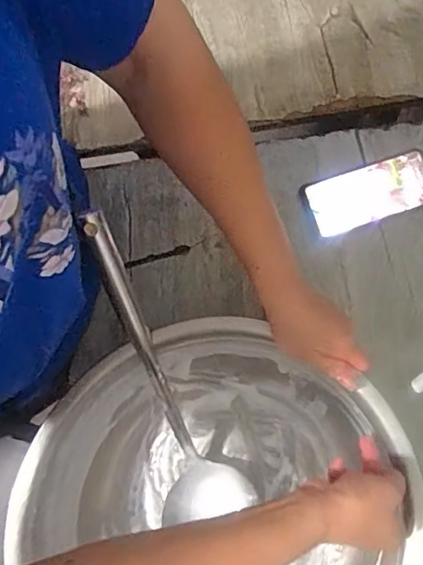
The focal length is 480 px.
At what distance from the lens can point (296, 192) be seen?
0.59 meters

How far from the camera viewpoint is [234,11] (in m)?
0.66

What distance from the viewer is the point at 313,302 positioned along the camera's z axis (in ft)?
1.41

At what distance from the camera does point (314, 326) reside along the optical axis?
0.43 metres

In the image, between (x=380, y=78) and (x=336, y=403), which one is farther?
(x=380, y=78)

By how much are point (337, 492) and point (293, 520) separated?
4.2 cm

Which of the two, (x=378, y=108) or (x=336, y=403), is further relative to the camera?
(x=378, y=108)

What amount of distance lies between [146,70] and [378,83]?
1.264 feet

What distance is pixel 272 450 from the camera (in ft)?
1.77

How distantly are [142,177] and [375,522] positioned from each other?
46.3cm

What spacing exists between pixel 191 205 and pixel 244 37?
24.3cm

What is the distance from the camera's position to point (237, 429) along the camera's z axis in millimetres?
549

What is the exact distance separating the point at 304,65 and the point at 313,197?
181mm

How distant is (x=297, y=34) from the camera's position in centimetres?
63.3

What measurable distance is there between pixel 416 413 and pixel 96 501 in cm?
35.2

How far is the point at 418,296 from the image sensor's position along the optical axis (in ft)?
1.82

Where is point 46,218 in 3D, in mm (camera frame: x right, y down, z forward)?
(-89, -36, 292)

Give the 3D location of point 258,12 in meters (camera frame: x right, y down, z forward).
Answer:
(0.070, -0.367, 0.646)

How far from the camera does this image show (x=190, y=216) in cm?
61.3

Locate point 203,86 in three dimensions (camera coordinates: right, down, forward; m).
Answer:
(-0.002, -0.144, 0.357)

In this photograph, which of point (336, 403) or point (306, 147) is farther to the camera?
point (306, 147)
